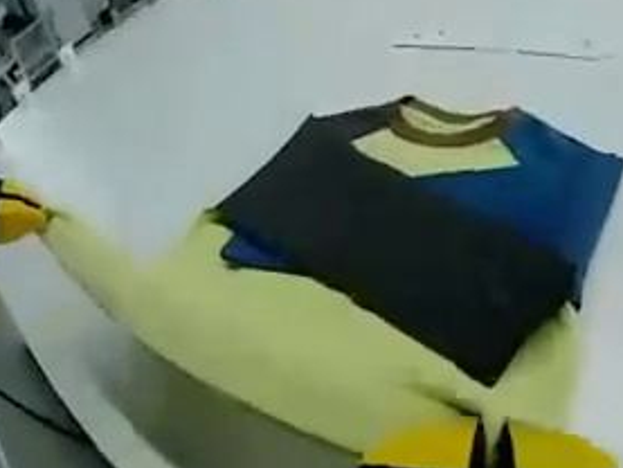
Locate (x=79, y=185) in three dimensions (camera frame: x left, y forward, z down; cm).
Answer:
(36.3, 66.4, -6.3)

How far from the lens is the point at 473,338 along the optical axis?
10.31 inches

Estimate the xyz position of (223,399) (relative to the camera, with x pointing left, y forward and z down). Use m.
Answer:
(0.066, 0.309, 0.110)

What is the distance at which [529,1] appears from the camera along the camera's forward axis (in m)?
0.591

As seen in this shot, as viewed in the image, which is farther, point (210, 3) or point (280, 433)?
point (210, 3)

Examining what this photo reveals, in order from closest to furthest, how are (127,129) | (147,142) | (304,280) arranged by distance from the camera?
(304,280), (147,142), (127,129)

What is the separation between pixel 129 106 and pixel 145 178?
33.0 centimetres

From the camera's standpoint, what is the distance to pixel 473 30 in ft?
1.849

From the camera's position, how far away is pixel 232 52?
82.4cm

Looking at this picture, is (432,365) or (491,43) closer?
(432,365)

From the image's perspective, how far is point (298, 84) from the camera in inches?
24.04

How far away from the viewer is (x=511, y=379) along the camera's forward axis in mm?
237

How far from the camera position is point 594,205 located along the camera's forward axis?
0.930ft

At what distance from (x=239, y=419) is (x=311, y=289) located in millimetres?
108

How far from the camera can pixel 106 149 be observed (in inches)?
28.31

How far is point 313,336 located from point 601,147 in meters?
0.274

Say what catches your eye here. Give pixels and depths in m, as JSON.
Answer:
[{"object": "garment", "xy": [412, 232], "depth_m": 0.340}]

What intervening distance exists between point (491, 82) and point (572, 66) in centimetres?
9.3
